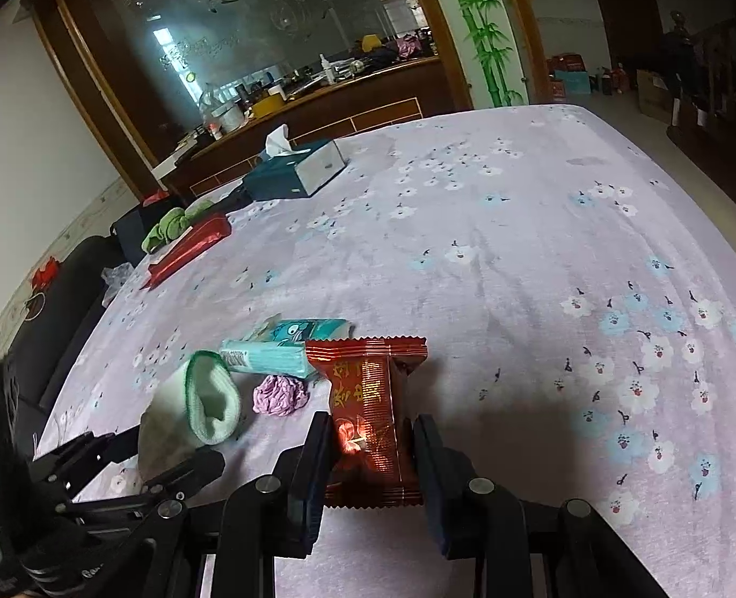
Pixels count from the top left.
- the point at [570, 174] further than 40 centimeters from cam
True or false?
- false
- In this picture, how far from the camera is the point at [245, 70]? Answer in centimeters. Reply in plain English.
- Relative to the camera, the point at [245, 70] sits at a depth of 232.6 centimeters.
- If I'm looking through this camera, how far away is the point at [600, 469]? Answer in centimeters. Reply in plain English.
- The point at [600, 469] lies at roughly 10.5 centimeters from the camera.
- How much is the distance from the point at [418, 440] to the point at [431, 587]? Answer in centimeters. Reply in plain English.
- The Euclidean distance from the point at [418, 440] to the point at [431, 587] measures 7.4 centimeters.
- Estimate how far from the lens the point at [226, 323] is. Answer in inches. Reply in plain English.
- Seen from the camera, the point at [226, 323] lies at a depth of 11.4 inches.
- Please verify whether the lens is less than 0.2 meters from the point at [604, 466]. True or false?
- true
